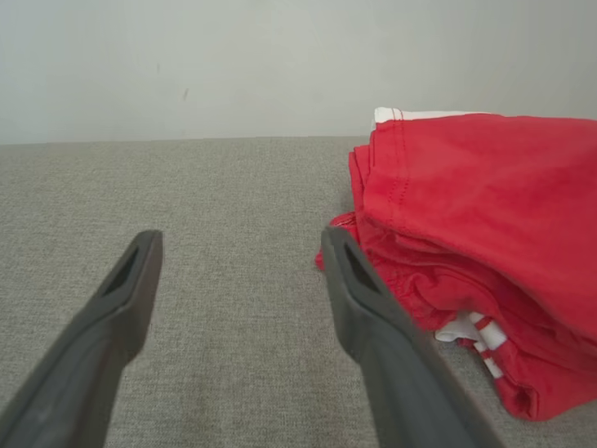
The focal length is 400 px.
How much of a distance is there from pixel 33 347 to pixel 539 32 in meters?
0.609

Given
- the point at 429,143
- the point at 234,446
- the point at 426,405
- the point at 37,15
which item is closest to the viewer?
the point at 426,405

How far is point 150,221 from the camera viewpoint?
0.266 meters

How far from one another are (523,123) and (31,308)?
292mm

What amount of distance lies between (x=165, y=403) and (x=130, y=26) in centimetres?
46.0

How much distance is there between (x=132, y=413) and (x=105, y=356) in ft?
0.402

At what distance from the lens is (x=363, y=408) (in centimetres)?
18.0

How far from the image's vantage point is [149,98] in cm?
52.0

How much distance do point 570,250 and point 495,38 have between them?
1.414 feet

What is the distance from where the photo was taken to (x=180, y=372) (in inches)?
7.28

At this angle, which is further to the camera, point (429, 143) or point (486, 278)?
point (429, 143)

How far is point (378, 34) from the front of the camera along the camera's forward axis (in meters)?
0.494

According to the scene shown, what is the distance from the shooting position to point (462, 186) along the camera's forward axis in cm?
19.7

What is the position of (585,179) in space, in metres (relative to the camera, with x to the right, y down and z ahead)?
(0.133, -0.021, 0.197)

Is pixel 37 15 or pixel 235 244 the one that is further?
pixel 37 15

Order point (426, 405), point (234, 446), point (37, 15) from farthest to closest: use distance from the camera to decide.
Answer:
point (37, 15) → point (234, 446) → point (426, 405)

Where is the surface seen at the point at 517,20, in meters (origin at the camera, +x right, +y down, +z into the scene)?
(0.265, -0.247, 0.495)

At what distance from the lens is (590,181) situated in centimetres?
19.7

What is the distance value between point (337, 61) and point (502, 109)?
238mm

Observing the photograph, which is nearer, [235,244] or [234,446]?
[234,446]

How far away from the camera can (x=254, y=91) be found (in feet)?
1.726

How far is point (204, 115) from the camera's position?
1.773ft

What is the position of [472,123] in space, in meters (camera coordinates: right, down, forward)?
(0.102, -0.060, 0.244)
